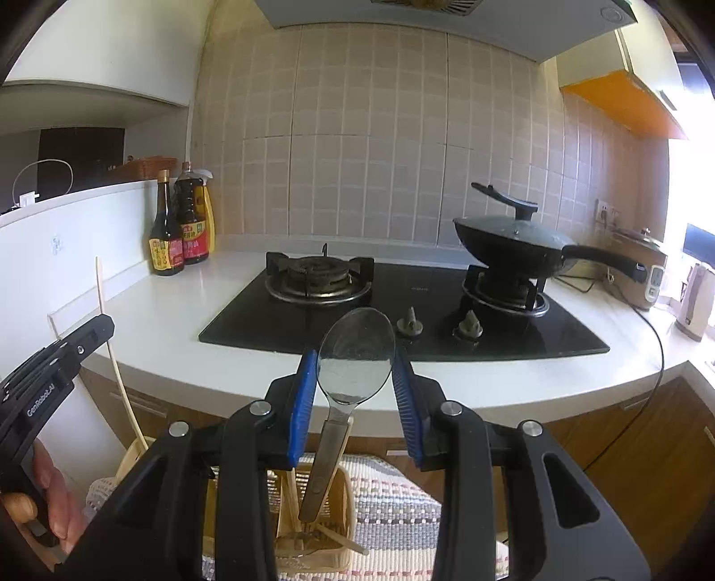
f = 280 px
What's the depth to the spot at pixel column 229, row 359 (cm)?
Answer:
32.6 centimeters from the camera.
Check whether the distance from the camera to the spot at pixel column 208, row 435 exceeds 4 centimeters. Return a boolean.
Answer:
True
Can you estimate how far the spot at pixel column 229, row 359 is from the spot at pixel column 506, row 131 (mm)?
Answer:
They're about 914 millimeters apart.
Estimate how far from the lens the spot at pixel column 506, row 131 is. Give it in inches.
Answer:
The camera is 25.5 inches from the spot at pixel column 506, row 131.
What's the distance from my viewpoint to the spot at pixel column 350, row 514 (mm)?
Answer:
Depth: 133 millimeters.
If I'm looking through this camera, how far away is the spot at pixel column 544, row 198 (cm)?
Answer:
Its depth is about 71.9 centimeters.
